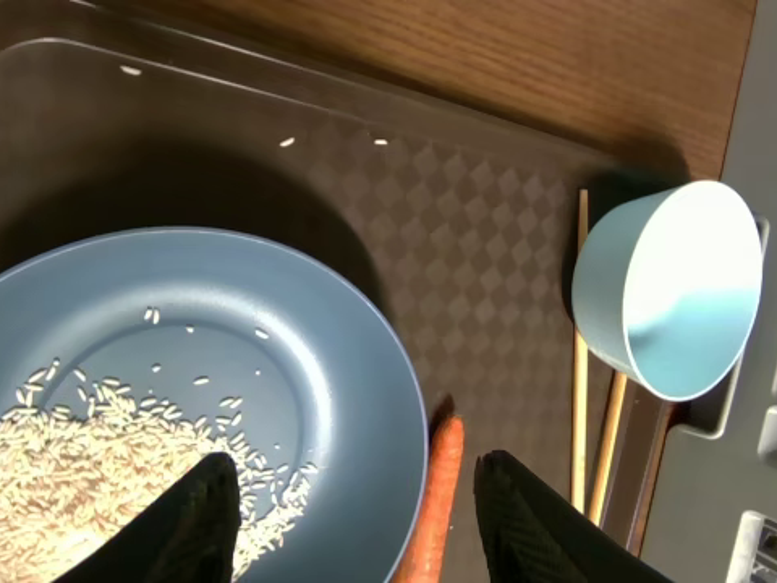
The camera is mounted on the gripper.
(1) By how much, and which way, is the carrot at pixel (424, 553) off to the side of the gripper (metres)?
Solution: Approximately 0.035m to the right.
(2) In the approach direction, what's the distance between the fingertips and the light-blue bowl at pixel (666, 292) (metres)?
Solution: Roughly 0.227m.
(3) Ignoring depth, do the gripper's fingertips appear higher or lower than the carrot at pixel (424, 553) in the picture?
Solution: The gripper's fingertips are higher in the picture.
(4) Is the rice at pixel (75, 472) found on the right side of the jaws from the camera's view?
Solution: no
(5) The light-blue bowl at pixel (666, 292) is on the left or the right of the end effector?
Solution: My answer: right.
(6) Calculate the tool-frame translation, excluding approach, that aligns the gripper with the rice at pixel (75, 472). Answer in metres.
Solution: It's 0.114m to the left and 0.086m down in the gripper's frame.
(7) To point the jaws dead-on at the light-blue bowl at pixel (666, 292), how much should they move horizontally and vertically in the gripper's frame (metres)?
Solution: Shift 0.195m to the right and 0.073m down.
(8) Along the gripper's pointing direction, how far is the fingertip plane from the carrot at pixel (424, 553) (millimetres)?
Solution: Estimated 114mm.
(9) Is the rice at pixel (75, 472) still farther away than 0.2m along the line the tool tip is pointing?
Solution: no
